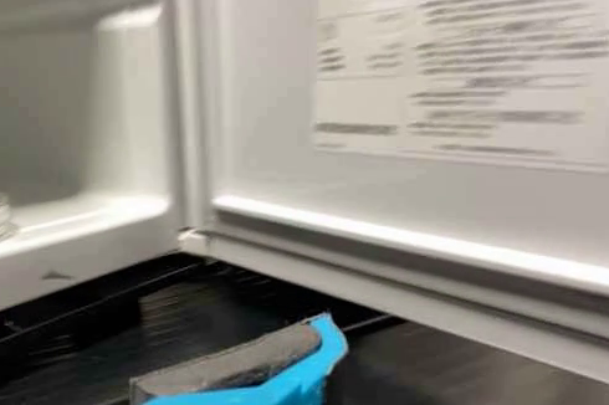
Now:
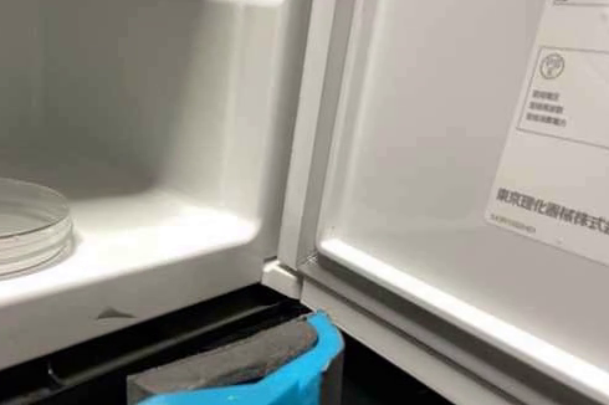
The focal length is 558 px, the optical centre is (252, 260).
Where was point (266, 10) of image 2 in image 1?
[143, 30]
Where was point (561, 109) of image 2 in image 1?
[339, 58]
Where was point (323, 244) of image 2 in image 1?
[217, 200]
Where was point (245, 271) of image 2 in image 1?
[165, 242]
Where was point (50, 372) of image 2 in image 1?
[7, 323]
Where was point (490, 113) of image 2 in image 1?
[302, 72]
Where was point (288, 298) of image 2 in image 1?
[205, 256]
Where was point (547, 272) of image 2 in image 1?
[356, 173]
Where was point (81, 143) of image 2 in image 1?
[13, 169]
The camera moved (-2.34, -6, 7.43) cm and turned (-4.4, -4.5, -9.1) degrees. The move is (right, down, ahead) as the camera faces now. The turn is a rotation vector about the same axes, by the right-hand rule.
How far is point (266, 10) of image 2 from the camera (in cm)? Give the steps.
Match in image 1: (143, 30)
Lens distortion: small
Corrected for the turn = (143, 30) rotated by (4.4, 4.5, 9.1) degrees = (227, -31)
Shift in y = -31 - 10 = -41 px
Pixels from centre = -31 - 260 = -291 px
Depth = (focal length · move down - pixels from centre · move ahead) / shift = (558 · (-6) - (-291) · 7.43) / (-41) = (-3348 - (-2162.13)) / (-41) = -1185.87 / (-41) = 28.9 cm
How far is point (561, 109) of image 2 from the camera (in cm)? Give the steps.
Match in image 1: (339, 58)
Lens distortion: small
Corrected for the turn = (339, 58) rotated by (4.4, 4.5, 9.1) degrees = (424, 25)
Shift in x = 424 - 561 = -137 px
Pixels from centre = 424 - 252 = 172 px
Depth = (focal length · move right - pixels from centre · move ahead) / shift = (558 · (-2.34) - 172 · 7.43) / (-137) = (-1305.72 - 1277.96) / (-137) = -2583.68 / (-137) = 18.9 cm
